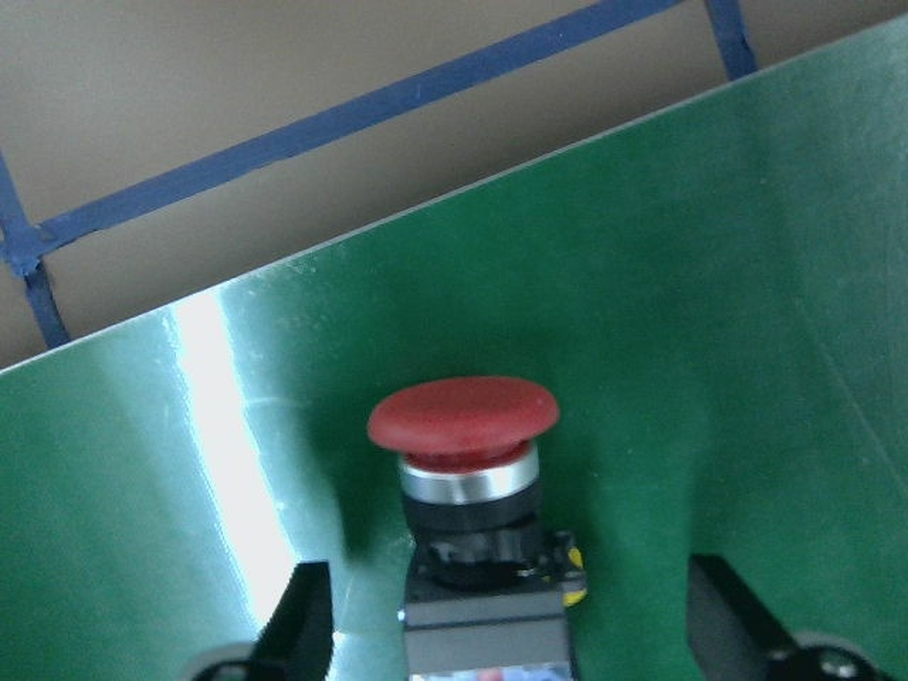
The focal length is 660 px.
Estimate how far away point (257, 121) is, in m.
0.22
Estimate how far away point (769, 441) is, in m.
0.15
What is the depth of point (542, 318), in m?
0.15
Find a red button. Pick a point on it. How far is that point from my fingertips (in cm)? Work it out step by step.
Where the fingertips would meet: pixel (505, 578), depth ≈ 16.0 cm
Red button: pixel (471, 422), depth ≈ 13.8 cm
Forward = object depth - fingertip depth = 13.8 - 16.0 = -2.2 cm
Right of the fingertips ≈ -0.9 cm
Down from the fingertips ≈ -4.1 cm
Straight-line distance = √(forward² + right² + down²) = √((-2.2)² + (-0.9)² + (-4.1)²) = 4.7 cm
